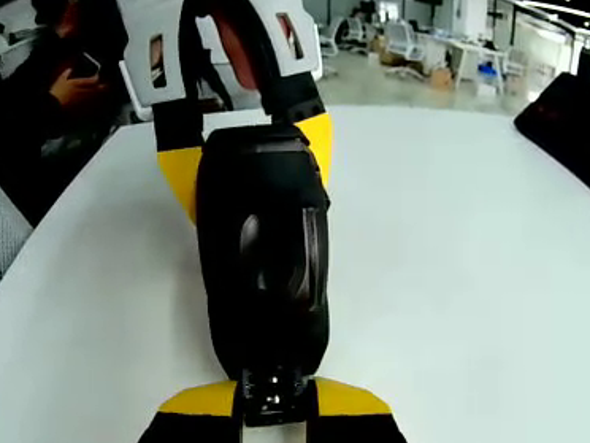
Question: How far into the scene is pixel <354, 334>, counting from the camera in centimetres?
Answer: 15.7

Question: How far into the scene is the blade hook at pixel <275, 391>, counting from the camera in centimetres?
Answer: 11.6

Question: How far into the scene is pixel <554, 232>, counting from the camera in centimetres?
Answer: 21.8

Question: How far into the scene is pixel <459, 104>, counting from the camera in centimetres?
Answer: 301.5

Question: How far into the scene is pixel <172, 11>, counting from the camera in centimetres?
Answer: 12.6

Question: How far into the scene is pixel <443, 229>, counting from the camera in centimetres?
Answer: 22.5

